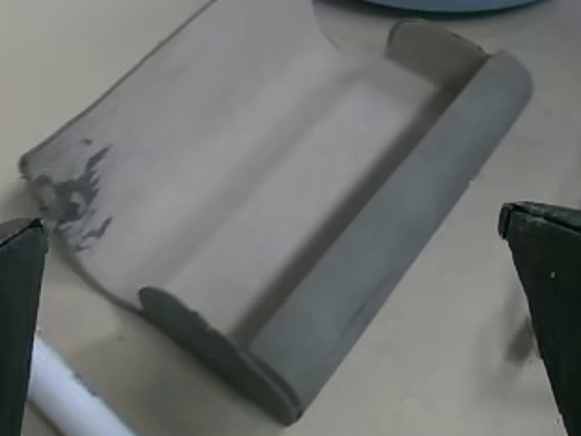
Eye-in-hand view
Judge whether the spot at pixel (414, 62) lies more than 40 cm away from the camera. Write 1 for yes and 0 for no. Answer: 0
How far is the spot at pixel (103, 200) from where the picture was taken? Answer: ~23.3 cm
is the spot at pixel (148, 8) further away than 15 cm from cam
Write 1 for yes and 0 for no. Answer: 1
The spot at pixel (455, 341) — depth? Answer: ~22.7 cm
